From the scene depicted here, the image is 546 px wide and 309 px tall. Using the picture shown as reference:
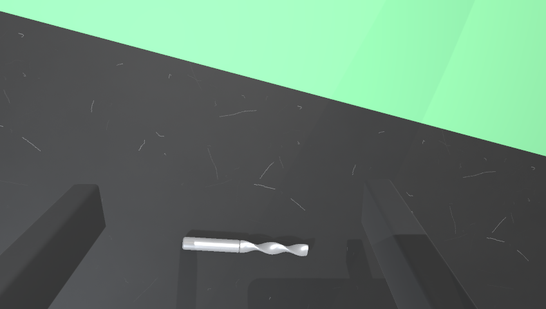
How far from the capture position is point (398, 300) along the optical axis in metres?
0.107

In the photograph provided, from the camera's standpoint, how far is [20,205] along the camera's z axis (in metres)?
0.383

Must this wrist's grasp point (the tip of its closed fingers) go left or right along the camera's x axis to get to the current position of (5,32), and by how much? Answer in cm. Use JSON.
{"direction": "left", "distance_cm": 22.0}

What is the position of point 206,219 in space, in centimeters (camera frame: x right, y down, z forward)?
(-6.6, 6.4, 40.3)

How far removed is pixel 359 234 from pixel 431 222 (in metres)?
0.077

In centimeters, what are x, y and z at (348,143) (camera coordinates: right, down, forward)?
(7.5, -1.1, 40.4)

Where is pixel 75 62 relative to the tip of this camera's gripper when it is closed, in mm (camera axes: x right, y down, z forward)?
(-163, -100, 219)

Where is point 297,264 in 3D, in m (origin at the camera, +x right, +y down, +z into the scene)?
(0.025, 0.113, 0.420)

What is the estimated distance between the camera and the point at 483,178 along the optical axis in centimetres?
42.4

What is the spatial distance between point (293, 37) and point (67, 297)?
335 mm

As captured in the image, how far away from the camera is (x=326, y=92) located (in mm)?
393

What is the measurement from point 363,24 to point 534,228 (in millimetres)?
287

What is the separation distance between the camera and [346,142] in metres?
0.403

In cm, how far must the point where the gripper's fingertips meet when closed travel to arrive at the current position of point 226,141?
24.8

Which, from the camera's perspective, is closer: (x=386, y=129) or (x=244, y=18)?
(x=244, y=18)

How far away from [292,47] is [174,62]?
11.1 centimetres

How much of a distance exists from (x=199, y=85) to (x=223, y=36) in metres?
0.050

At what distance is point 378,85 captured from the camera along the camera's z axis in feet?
1.303

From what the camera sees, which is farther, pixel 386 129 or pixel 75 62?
pixel 386 129

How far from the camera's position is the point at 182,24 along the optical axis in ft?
1.215

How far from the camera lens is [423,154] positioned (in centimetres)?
41.3

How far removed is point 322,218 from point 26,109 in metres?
0.297

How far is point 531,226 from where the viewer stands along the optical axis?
439mm
